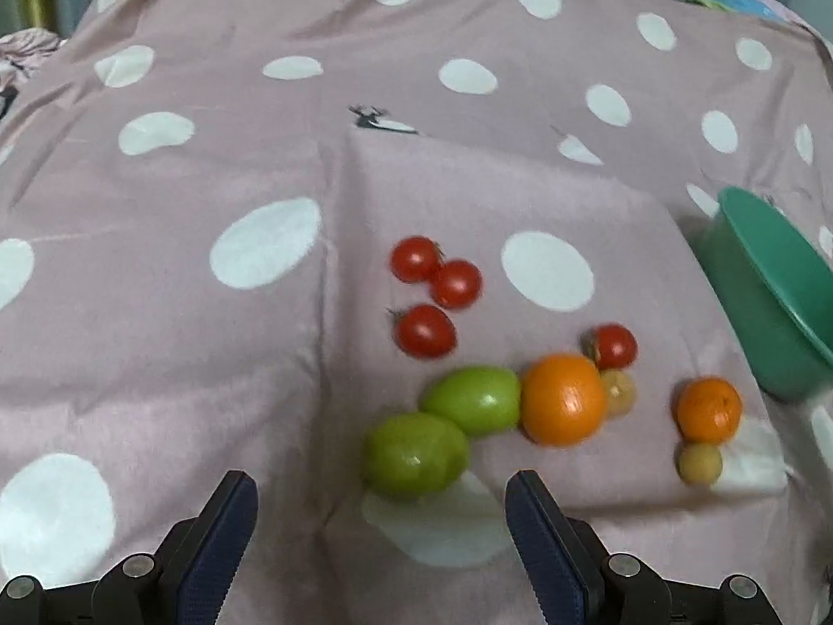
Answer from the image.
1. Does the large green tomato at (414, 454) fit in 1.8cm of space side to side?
No.
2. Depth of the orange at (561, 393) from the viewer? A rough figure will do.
7in.
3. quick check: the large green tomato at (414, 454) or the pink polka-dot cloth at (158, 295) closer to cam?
The large green tomato.
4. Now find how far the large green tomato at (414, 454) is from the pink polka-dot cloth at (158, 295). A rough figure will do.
6in.
